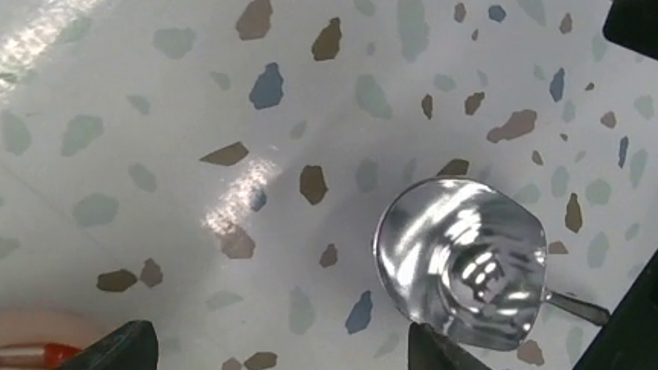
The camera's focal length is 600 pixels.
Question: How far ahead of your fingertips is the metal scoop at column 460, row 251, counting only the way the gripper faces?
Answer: For the fingertips to be even with the metal scoop at column 460, row 251, the arm must advance 8.1cm.

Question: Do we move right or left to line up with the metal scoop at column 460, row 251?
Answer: With respect to the fingers, the metal scoop at column 460, row 251 is located on the right.

